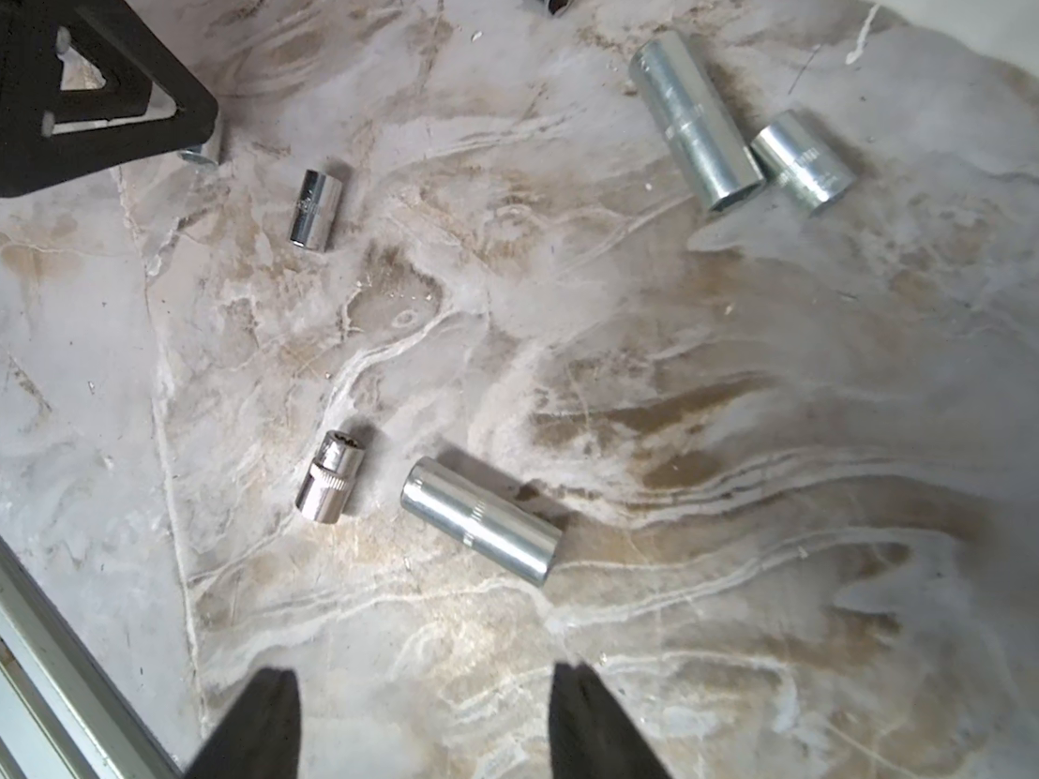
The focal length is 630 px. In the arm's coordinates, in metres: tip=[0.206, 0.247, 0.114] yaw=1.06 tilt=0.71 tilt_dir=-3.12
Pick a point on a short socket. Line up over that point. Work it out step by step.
Short socket: at (329, 476)
Where the gripper would land: (567, 570)
Gap right in the image ≈ -0.073 m
Gap up in the image ≈ 0.023 m
Image right, in the arm's axes = (cos(yaw), sin(yaw)) = (cos(1.06), sin(1.06)) = (0.489, 0.872)
Image up, in the arm's axes = (-sin(yaw), cos(yaw)) = (-0.872, 0.489)
Move = gap right × image right + gap up × image up = -0.073 × (0.489, 0.872) + 0.023 × (-0.872, 0.489) = (-0.056, -0.052) m
New position = tip + move = (0.206, 0.247) + (-0.056, -0.052) = (0.150, 0.195) m
Length of the move = √((-0.056)² + (-0.052)²) = 0.076 m
Lined up to begin with (within 0.02 m)? 0.076 ≥ 0.02, so no
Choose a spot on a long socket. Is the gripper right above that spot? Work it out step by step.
Long socket: at (478, 519)
Where the gripper would land: (567, 570)
Gap right in the image ≈ -0.022 m
Gap up in the image ≈ 0.014 m
Image right, in the arm's axes = (cos(yaw), sin(yaw)) = (cos(1.06), sin(1.06)) = (0.489, 0.872)
Image up, in the arm's axes = (-sin(yaw), cos(yaw)) = (-0.872, 0.489)
Move = gap right × image right + gap up × image up = -0.022 × (0.489, 0.872) + 0.014 × (-0.872, 0.489) = (-0.023, -0.012) m
New position = tip + move = (0.206, 0.247) + (-0.023, -0.012) = (0.183, 0.235) m
Length of the move = √((-0.023)² + (-0.012)²) = 0.026 m
Lined up (within 0.02 m)? 0.026 ≥ 0.02, so no
